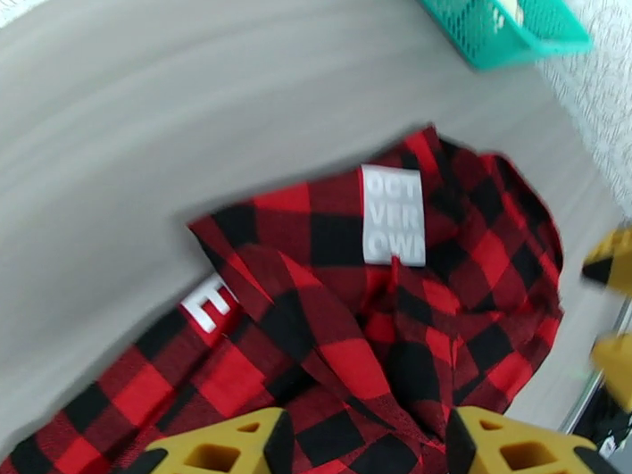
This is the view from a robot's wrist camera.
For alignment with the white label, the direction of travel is right.
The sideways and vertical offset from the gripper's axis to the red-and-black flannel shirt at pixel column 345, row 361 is 0.9 cm left and 6.4 cm down.
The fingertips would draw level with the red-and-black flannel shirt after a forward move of 9.3 cm.
